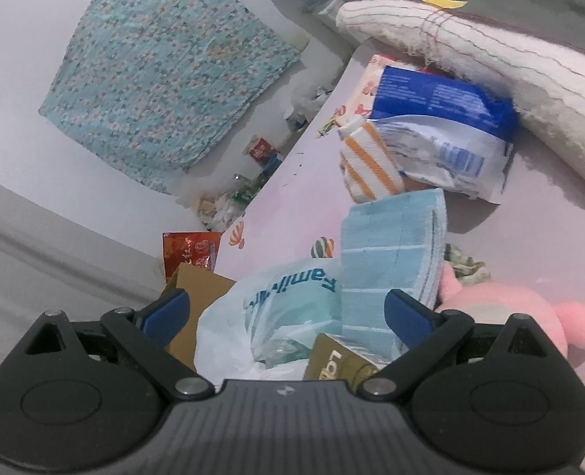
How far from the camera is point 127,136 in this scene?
1.560 metres

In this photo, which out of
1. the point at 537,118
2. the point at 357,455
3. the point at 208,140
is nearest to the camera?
the point at 357,455

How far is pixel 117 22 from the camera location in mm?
1233

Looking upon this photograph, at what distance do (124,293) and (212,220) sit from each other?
71.0cm

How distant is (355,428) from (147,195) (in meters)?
1.924

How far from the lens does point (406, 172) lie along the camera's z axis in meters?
0.263

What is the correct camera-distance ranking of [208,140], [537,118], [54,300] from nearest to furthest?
[537,118], [54,300], [208,140]

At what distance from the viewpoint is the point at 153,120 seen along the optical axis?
5.156 ft

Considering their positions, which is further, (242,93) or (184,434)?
(242,93)

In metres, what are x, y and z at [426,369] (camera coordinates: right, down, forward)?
(0.031, 0.031, 0.064)

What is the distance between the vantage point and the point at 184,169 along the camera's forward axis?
1761 mm

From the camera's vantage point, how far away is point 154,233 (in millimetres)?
1849

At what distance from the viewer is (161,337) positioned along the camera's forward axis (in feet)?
0.329

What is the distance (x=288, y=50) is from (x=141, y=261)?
153.9cm

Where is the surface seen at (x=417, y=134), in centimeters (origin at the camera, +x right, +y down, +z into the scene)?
(9.9, -8.1, 23.0)

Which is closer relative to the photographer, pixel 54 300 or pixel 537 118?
pixel 537 118

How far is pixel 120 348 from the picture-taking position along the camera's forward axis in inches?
2.77

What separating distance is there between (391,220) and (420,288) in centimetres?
6.2

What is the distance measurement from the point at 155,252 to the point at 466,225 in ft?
6.371

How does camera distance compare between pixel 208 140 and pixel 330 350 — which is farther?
pixel 208 140

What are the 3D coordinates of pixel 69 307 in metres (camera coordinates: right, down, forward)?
(-1.121, 0.353, 1.292)

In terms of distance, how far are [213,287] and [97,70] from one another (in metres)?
1.575

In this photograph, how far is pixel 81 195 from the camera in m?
1.592
